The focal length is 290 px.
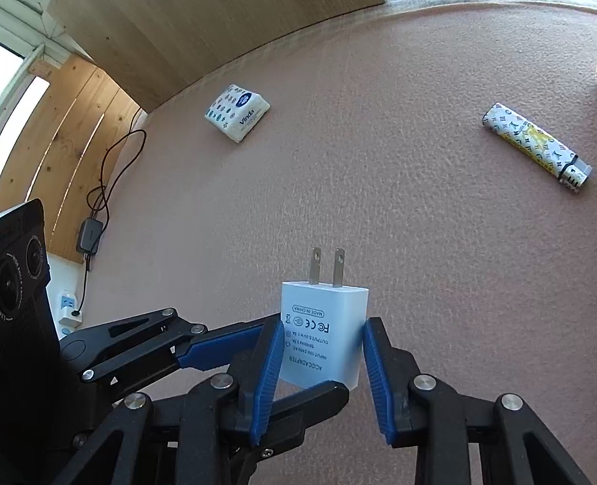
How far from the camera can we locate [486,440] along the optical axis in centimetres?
5.7

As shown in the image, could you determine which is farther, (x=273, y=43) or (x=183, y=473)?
(x=273, y=43)

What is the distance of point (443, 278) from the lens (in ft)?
0.509

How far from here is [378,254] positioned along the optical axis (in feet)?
0.599

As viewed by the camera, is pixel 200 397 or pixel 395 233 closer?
pixel 200 397

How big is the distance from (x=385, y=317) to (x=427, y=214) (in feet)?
0.229

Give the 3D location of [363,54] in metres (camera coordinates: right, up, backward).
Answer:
(0.063, 0.195, -0.254)

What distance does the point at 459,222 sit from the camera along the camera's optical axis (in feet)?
0.521

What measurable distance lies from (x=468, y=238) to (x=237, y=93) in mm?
279

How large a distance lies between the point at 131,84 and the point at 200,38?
8.97 inches

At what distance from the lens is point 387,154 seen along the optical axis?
202 mm

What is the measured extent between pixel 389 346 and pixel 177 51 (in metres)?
0.555

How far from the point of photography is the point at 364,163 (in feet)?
0.688

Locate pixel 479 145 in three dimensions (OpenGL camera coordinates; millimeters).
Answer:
(121, 67, -164)

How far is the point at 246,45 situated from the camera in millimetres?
388

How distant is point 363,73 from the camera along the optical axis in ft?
0.797

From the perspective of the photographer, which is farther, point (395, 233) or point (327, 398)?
point (395, 233)
